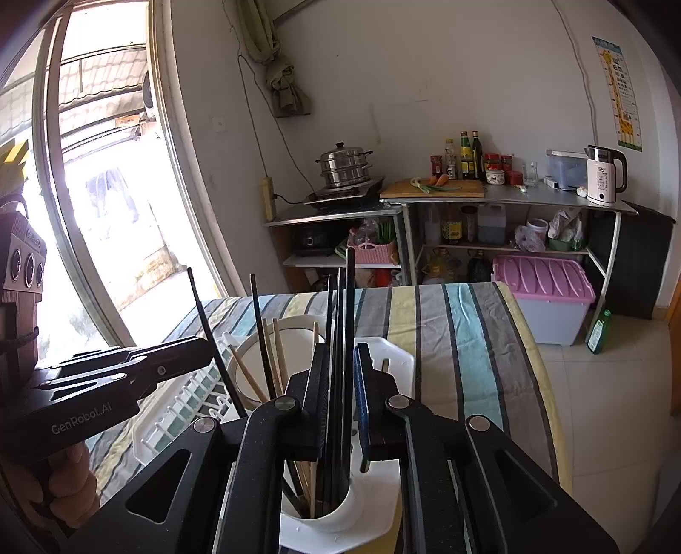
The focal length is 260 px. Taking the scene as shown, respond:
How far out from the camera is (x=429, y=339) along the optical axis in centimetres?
36.1

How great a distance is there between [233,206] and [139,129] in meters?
2.456

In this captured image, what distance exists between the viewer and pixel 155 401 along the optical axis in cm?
32.9

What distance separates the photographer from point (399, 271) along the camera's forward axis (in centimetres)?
138.0

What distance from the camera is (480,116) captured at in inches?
38.86

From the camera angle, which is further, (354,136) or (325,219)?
(354,136)

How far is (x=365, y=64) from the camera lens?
1.072 m

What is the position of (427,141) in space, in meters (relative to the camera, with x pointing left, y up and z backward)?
(-0.473, 0.771, -1.191)

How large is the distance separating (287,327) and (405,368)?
15.9cm

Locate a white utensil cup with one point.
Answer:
(341,514)

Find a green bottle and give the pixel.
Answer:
[598, 330]

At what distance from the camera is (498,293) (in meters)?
0.401

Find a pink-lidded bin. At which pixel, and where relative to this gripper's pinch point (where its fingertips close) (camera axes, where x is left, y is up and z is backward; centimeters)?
(545,281), offset (-94.4, 5.5, -79.4)

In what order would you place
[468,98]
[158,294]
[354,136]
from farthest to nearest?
[158,294], [354,136], [468,98]

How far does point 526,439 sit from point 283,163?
5.179 ft

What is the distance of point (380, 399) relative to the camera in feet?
0.266

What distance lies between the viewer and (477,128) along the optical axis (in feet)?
3.368

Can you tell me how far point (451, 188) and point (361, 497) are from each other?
1051mm

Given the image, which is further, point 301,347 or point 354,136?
point 354,136

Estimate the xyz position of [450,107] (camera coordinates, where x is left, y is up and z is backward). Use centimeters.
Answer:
(-58.0, 92.2, -103.5)
